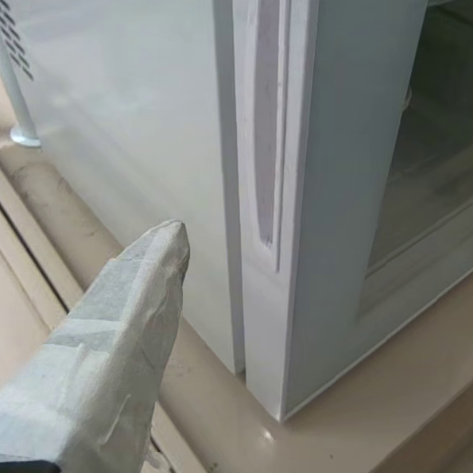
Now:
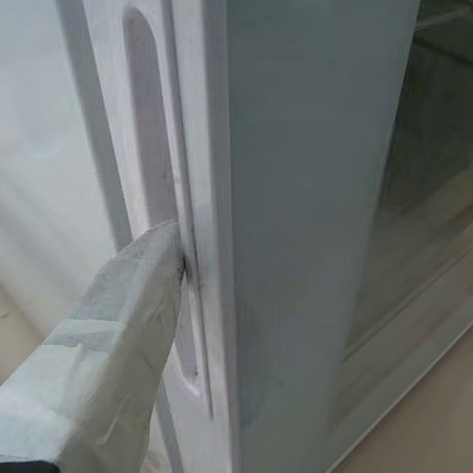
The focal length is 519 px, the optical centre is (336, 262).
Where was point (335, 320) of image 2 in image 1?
[364, 214]
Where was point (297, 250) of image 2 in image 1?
[342, 149]
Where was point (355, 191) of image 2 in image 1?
[382, 112]
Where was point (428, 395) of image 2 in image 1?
[439, 317]
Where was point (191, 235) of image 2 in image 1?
[278, 129]
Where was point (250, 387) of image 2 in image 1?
[303, 249]
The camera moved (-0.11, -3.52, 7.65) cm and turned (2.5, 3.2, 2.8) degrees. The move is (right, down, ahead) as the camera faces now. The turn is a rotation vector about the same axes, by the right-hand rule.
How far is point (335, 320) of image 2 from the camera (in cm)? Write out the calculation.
Match in image 1: (364, 214)
Lens distortion: small
Corrected for the turn = (364, 214) rotated by (-2.5, -3.2, -2.8) degrees = (333, 236)
Parallax in y = 236 - 320 = -84 px
Pixels from centre = 236 - 262 = -26 px
Depth = (focal length * move down - pixels from centre * move ahead) / parallax = (519 * (-3.52) - (-26) * 7.65) / (-84) = (-1826.88 - (-198.9)) / (-84) = -1627.98 / (-84) = 19.4 cm
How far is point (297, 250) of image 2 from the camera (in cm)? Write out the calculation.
Match in image 1: (342, 149)
Lens distortion: small
Corrected for the turn = (342, 149) rotated by (-2.5, -3.2, -2.8) degrees = (308, 173)
Parallax in y = 173 - 250 = -77 px
Pixels from centre = 173 - 262 = -89 px
Depth = (focal length * move down - pixels from centre * move ahead) / parallax = (519 * (-3.52) - (-89) * 7.65) / (-77) = (-1826.88 - (-680.85)) / (-77) = -1146.03 / (-77) = 14.9 cm
